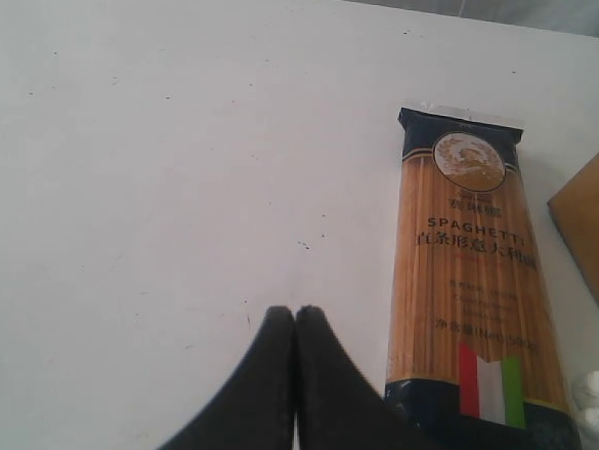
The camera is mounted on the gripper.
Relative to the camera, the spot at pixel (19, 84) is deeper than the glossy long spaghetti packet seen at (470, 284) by 16.1 centimeters.
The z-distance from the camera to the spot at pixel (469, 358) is 25.2 centimeters.
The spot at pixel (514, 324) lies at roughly 27.0 centimeters from the camera.
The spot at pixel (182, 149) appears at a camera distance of 39.8 centimeters.
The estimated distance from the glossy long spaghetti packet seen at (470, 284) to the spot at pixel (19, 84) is 41.2 centimeters.
